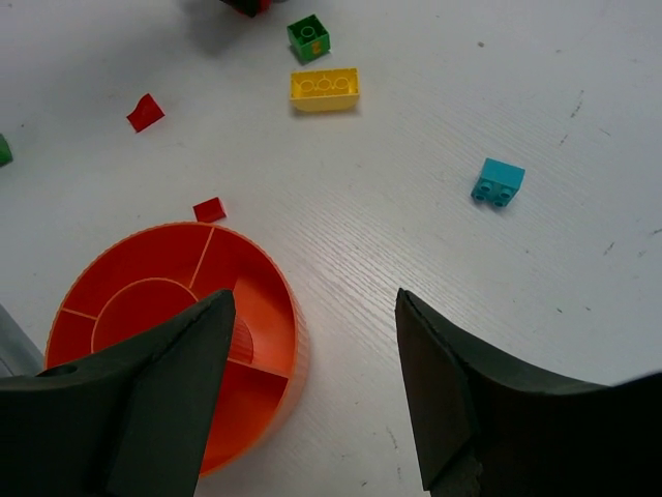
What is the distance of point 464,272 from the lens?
1.072 feet

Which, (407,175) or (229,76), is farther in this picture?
(229,76)

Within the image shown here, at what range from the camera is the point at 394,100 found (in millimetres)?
384

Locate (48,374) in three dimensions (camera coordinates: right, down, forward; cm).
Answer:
(-5.2, 2.2, 7.3)

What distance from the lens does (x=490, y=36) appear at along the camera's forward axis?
0.401 meters

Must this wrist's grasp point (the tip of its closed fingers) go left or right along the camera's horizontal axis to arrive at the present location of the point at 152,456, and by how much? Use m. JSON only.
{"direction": "left", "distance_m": 0.030}

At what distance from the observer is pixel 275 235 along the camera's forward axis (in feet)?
1.144

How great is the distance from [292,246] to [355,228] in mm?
56

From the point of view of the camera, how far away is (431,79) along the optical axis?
390mm

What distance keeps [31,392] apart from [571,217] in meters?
0.374

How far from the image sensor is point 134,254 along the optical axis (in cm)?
26.2

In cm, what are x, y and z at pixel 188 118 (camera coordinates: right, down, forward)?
(-14.0, -13.3, 39.5)

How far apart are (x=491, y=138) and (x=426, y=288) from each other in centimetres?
15.4

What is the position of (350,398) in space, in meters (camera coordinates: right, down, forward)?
(0.014, 0.107, 0.302)

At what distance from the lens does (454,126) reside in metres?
0.371

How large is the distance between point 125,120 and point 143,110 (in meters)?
0.028

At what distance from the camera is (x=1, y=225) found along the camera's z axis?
0.371 metres

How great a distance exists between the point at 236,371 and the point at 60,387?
0.193m

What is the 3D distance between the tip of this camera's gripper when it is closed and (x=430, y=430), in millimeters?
64

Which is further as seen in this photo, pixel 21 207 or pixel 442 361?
pixel 21 207

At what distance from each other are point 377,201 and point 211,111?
18.8 cm

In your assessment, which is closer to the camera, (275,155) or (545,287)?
(545,287)

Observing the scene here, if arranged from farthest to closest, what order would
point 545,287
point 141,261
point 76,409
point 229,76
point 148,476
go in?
point 229,76 > point 545,287 > point 141,261 > point 148,476 > point 76,409

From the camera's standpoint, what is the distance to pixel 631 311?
308 millimetres

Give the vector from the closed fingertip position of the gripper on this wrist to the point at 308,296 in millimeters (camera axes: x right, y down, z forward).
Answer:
(-12, 17, 180)

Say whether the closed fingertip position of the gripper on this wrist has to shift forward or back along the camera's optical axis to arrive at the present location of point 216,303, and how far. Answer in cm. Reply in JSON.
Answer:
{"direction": "back", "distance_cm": 2.1}

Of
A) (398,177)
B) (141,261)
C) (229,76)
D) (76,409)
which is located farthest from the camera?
(229,76)
